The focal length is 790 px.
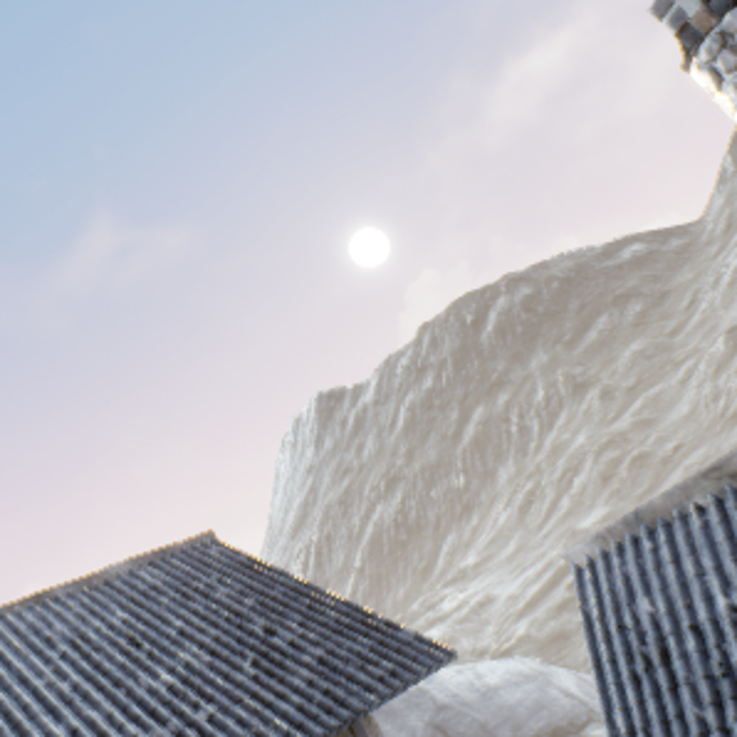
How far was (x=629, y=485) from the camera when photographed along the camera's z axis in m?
63.4

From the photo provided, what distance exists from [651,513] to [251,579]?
5455 mm

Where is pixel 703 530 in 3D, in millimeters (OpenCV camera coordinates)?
(2804, 1320, 7778)

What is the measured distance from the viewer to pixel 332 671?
9.18m

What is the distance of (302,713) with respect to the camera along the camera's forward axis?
8443 millimetres

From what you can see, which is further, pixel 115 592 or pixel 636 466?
pixel 636 466

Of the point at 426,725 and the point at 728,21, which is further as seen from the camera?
the point at 426,725

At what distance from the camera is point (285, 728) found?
8.12 meters

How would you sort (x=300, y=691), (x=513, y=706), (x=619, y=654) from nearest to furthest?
(x=619, y=654), (x=300, y=691), (x=513, y=706)

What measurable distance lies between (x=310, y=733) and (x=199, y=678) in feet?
5.06

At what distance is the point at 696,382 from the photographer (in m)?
71.0

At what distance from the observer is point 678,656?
751 cm

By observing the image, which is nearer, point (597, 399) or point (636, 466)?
point (636, 466)

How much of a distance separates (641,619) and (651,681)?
1.75 feet

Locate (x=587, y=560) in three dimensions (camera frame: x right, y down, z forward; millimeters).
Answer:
(2070, 1828, 8793)

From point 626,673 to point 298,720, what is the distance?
3.05m

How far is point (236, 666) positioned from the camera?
30.1 feet

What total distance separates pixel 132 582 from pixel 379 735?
3922 mm

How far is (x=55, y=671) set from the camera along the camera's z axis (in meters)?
8.99

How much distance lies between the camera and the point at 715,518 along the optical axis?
25.3 ft

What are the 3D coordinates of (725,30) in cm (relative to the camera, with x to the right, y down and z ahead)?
(174, -171, 409)

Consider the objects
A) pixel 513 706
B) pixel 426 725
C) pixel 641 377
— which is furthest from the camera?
pixel 641 377

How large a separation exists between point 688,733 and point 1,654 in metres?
7.05
